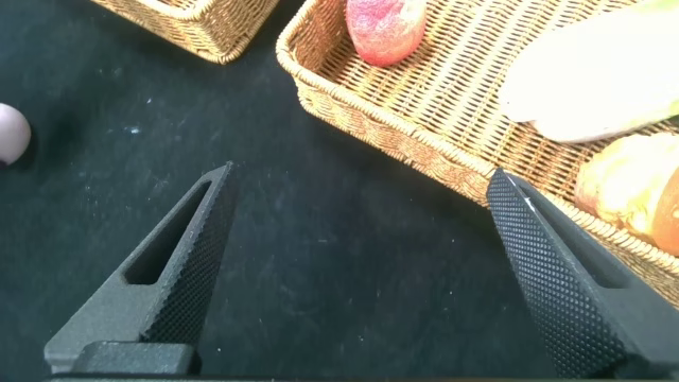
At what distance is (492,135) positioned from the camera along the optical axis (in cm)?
28.6

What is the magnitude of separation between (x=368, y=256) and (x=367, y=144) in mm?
99

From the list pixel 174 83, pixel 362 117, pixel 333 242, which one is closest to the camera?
pixel 362 117

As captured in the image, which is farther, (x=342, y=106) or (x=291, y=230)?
(x=291, y=230)

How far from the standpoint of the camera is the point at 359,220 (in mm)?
291

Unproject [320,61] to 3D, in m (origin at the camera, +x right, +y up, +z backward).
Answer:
(-0.015, 0.125, -0.322)

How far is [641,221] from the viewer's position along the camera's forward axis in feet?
0.633

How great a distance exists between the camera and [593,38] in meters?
0.218

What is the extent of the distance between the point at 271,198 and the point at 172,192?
0.100 metres

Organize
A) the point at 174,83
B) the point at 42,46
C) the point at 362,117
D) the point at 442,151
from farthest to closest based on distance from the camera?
the point at 42,46
the point at 174,83
the point at 362,117
the point at 442,151

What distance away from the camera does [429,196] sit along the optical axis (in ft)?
0.939

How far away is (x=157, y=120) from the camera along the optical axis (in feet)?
1.158

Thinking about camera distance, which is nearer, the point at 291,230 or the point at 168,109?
the point at 291,230

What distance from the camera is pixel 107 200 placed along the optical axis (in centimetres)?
33.7

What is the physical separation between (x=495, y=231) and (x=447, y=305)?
0.226 ft

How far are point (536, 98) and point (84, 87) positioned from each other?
17.53 inches

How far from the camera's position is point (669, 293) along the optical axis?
0.711 ft

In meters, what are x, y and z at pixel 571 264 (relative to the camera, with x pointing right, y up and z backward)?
(0.055, -0.016, -0.079)

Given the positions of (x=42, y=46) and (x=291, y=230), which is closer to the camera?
(x=291, y=230)

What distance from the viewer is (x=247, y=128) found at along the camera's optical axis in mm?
334

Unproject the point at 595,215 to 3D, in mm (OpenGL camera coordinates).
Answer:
(166, -14, -219)

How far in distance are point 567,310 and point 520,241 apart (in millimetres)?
26

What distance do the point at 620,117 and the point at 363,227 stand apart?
190mm
